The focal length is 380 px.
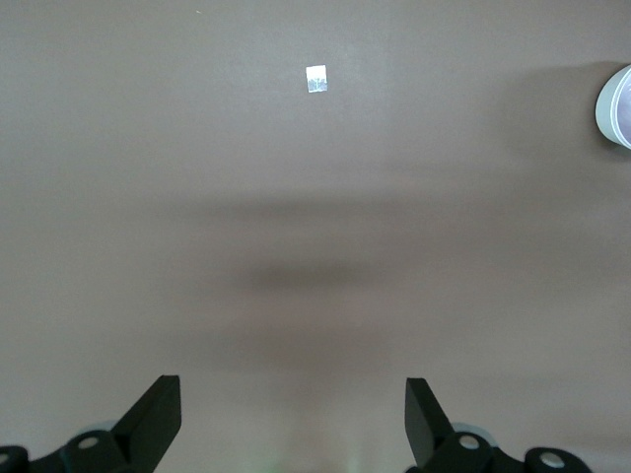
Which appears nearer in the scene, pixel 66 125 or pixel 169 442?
pixel 169 442

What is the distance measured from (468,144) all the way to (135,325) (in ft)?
1.794

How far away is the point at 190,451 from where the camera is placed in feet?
2.119

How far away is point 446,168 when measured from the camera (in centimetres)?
51.5

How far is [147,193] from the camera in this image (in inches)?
20.42

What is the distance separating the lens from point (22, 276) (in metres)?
0.552

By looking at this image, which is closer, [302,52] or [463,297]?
[302,52]

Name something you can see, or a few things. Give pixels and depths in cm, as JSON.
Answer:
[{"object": "small white square tag", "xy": [315, 78], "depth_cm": 47.8}]

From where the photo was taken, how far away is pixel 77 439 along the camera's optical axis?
10.5cm

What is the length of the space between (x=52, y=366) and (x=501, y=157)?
0.738 metres

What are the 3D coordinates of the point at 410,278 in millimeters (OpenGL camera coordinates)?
(135, -55, -559)

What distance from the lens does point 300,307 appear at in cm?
57.1

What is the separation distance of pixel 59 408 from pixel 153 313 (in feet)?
0.798

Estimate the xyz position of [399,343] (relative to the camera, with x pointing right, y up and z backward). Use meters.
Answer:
(0.125, -0.158, -0.587)

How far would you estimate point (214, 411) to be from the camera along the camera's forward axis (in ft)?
2.037

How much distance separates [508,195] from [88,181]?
0.575 metres

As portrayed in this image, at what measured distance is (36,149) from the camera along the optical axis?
49.9 cm
